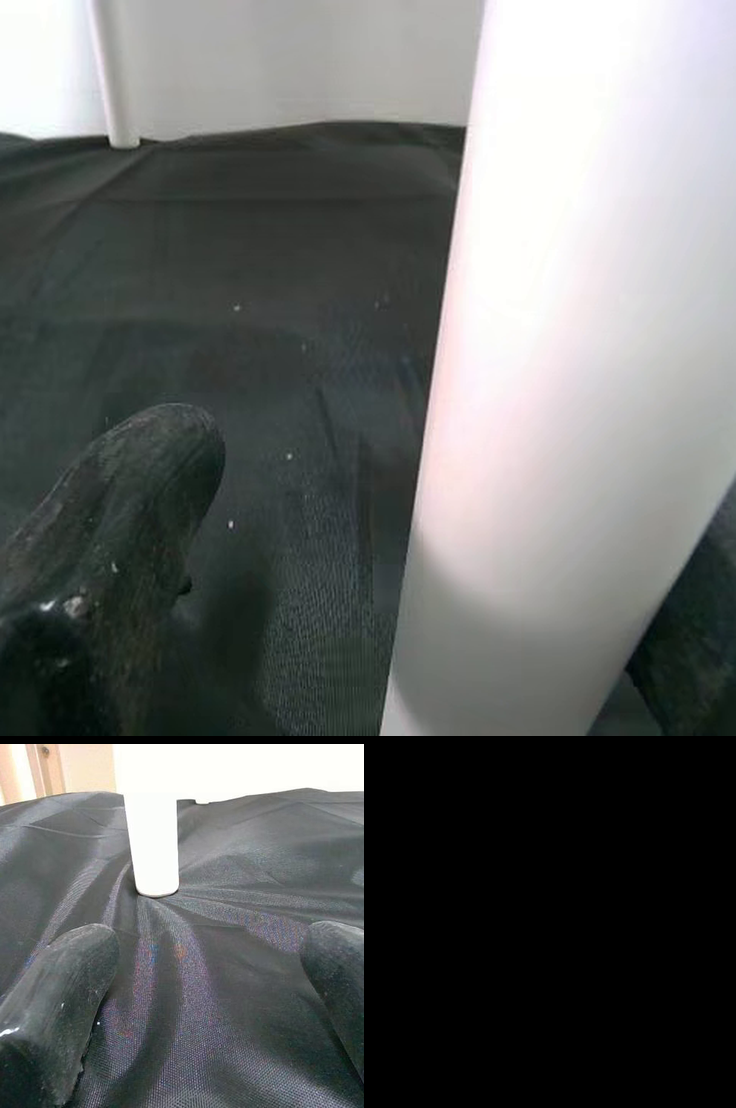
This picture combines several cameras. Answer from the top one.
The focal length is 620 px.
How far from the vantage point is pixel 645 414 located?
5.7cm

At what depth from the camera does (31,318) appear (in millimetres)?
245

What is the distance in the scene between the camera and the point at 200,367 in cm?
22.0

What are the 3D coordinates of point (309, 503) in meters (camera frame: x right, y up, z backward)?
(-0.016, -0.036, -0.165)

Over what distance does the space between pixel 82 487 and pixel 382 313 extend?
0.21 meters

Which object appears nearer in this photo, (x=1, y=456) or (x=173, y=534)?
(x=173, y=534)

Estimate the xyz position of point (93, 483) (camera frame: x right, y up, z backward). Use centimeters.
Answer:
(-3.2, -1.3, -6.9)

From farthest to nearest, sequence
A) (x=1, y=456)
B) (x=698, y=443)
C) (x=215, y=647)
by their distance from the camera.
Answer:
(x=1, y=456) → (x=215, y=647) → (x=698, y=443)

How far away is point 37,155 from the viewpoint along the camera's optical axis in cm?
47.6

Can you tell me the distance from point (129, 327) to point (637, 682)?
213mm

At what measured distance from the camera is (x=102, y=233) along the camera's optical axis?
1.104 ft

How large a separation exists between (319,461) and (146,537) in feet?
0.37

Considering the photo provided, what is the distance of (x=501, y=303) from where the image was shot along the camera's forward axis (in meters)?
0.06

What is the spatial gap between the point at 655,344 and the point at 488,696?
48 mm

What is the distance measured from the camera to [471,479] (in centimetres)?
6.6

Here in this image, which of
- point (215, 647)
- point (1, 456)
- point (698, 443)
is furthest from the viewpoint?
point (1, 456)

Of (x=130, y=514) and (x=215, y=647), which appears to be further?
(x=215, y=647)

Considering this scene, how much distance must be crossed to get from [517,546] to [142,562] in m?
0.04

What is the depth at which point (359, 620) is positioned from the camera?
135 millimetres

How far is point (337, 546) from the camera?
152mm

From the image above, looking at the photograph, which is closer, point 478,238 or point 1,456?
point 478,238

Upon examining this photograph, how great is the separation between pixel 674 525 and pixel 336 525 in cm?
10.7

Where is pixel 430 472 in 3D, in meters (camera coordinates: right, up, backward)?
(0.007, -0.012, -0.075)
